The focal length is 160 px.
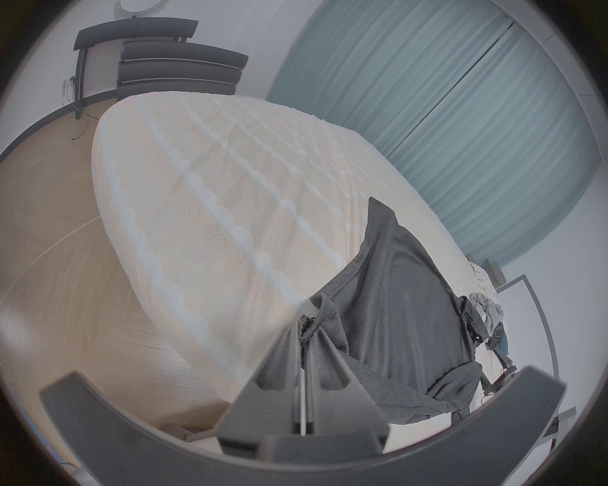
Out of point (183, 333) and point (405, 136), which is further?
point (405, 136)

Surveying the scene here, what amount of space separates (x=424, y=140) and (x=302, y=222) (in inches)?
62.91

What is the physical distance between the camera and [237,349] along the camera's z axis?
98mm

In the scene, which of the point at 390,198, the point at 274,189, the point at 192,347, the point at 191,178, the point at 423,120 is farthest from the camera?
the point at 423,120

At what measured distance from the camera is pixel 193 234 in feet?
0.401

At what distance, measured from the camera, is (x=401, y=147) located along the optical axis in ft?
3.931

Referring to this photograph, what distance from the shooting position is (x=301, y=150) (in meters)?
0.310

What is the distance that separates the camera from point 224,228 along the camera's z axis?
0.140m

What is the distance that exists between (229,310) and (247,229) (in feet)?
0.248

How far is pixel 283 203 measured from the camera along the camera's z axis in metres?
0.195

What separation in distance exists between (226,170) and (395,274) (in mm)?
275

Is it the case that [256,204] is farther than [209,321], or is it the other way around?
[256,204]

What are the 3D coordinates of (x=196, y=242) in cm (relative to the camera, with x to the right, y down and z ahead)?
(-8.8, 0.0, 12.0)

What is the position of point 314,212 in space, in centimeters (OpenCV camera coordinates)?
(1.4, -4.0, 21.5)

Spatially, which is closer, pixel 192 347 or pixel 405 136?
pixel 192 347

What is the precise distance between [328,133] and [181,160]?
0.521m

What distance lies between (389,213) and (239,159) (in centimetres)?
32.0

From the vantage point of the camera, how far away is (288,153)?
0.901 feet

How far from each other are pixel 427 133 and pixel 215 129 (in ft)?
5.310

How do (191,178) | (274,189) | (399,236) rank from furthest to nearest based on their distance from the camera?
(399,236)
(274,189)
(191,178)

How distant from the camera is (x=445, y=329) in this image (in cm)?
23.0

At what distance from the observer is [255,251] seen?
0.144 metres

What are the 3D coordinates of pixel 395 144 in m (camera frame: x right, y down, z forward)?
(0.820, -0.880, 1.218)
